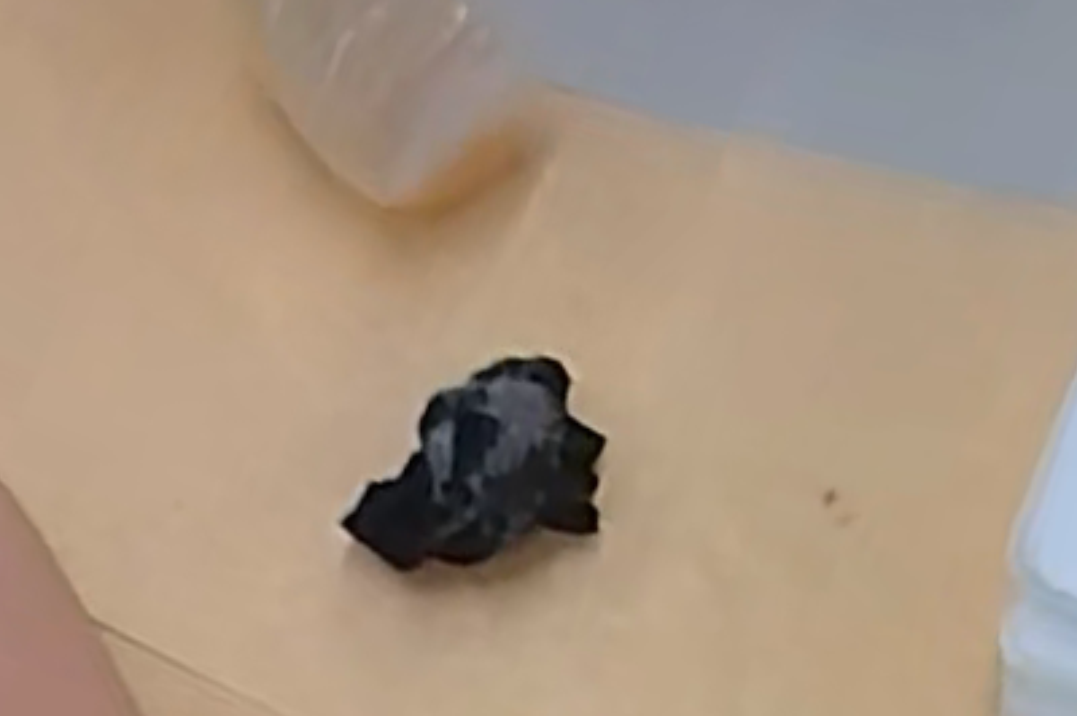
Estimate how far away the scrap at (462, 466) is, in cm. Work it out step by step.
Edge pixels: (342, 518), (599, 518)
True span ≈ 7.0 cm
Span in the image = 599 − 342 = 257 px
Focal length ≈ 1670 px
Distance from the camera = focal length × true span ÷ span in the image = 1670 × 7.0 ÷ 257 = 45.5 cm
